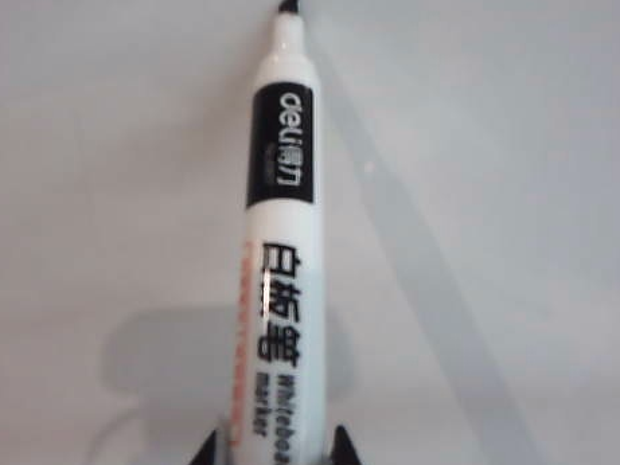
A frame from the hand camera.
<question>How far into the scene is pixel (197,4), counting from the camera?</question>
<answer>15.7 centimeters</answer>
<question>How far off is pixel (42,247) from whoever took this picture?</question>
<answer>20.9 centimeters</answer>
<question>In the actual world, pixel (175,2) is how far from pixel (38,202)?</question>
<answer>8.6 centimeters</answer>
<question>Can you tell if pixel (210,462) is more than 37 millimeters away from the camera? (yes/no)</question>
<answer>Yes</answer>
